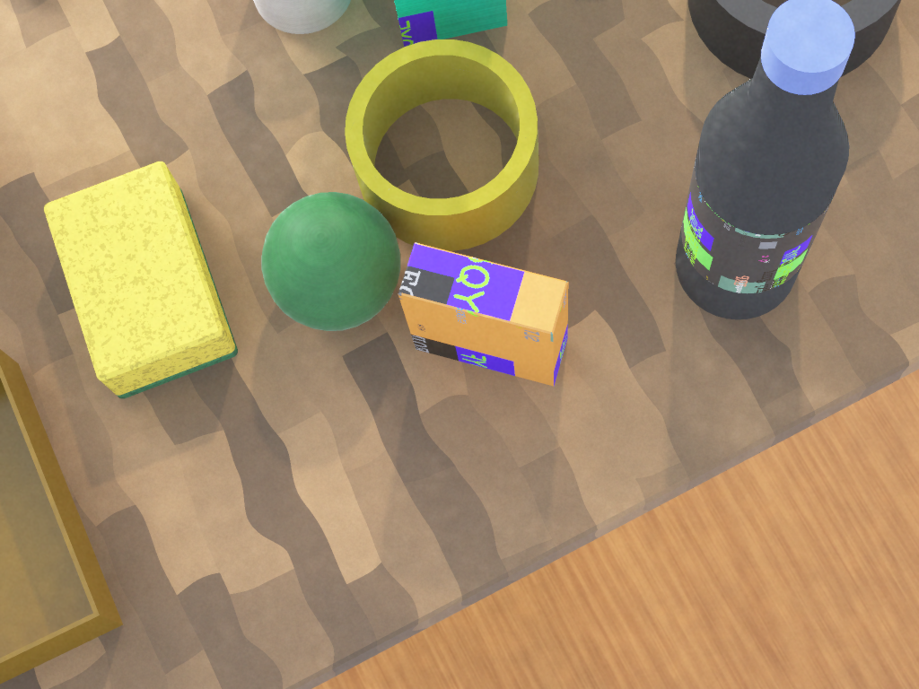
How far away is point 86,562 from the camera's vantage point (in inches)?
27.27

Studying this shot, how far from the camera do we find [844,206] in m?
0.74

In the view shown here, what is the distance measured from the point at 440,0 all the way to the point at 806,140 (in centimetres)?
24.8

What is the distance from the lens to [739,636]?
1589 mm

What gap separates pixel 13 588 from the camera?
2.333 ft

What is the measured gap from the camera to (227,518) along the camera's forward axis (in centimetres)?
71.8

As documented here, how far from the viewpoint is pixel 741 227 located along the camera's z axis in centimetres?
61.9

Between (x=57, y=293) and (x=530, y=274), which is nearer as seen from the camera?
(x=530, y=274)

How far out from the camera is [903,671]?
5.144 ft

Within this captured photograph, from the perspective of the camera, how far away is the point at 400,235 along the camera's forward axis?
74.6 centimetres

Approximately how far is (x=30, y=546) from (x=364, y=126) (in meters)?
0.26

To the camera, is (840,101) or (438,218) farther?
(840,101)

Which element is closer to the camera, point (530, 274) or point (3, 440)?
point (530, 274)

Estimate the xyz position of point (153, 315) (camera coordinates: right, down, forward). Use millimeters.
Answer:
(-146, -14, 711)

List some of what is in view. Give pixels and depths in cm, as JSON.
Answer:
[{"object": "box", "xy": [485, 313], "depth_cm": 64.9}, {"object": "ball", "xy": [331, 261], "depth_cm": 68.4}]

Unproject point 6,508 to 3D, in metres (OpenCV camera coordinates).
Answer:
(-0.220, 0.079, 0.723)

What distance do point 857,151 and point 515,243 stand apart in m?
0.18
